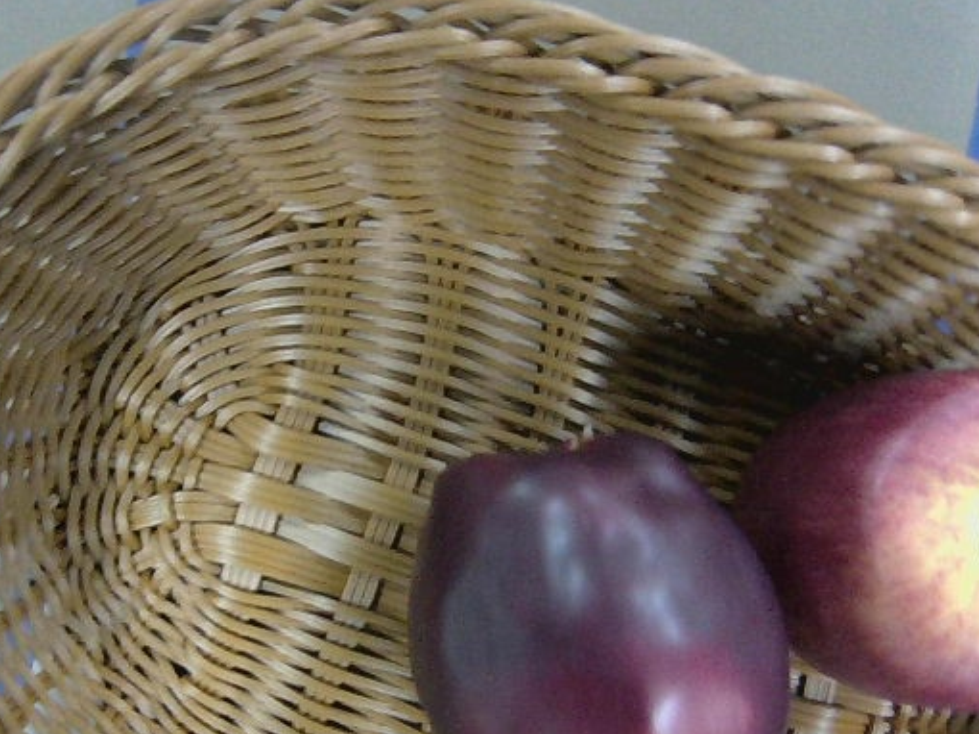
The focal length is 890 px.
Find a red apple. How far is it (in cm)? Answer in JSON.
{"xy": [860, 506], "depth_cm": 18.2}
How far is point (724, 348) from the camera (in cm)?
23.3
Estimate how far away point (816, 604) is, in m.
0.189
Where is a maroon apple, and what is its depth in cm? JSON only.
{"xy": [599, 638], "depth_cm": 17.3}
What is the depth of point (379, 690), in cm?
24.1
